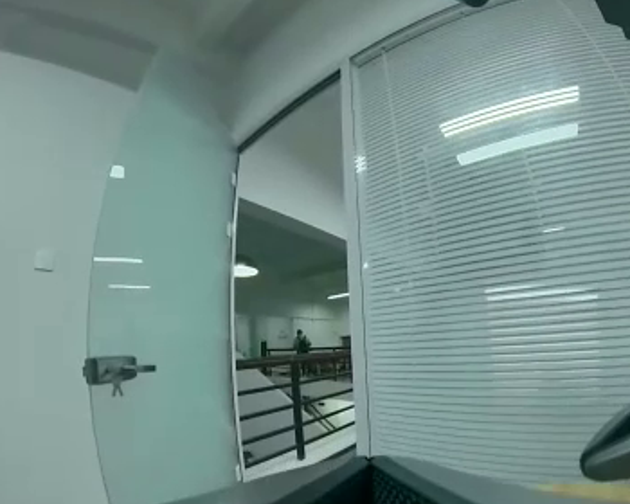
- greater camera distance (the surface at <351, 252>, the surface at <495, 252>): surface at <351, 252>
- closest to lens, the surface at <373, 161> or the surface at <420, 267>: surface at <420, 267>
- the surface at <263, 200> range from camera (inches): 86.2
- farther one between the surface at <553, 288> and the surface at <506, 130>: surface at <506, 130>
